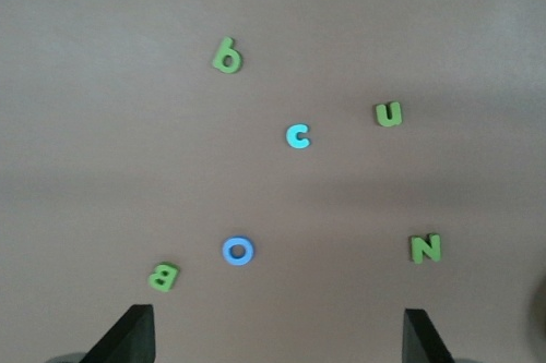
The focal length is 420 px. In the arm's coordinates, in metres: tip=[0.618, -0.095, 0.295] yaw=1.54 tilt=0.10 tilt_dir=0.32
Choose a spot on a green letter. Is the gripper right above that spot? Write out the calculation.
Green letter: at (228, 60)
Going straight down, the gripper lands at: (286, 177)
Gap right in the image ~ -0.054 m
Gap up in the image ~ 0.123 m
Image right, in the arm's axes = (cos(yaw), sin(yaw)) = (cos(1.54), sin(1.54)) = (0.031, 1.000)
Image up, in the arm's axes = (-sin(yaw), cos(yaw)) = (-1.000, 0.031)
Move = gap right * image right + gap up * image up = -0.054 * (0.031, 1.000) + 0.123 * (-1.000, 0.031) = (-0.125, -0.050) m
Goal = tip + move = (0.618, -0.095) + (-0.125, -0.050) = (0.493, -0.145) m
Length of the move = sqrt((-0.125)**2 + (-0.050)**2) = 0.135 m
Lined up (within 0.02 m)? 0.135 >= 0.02, so no
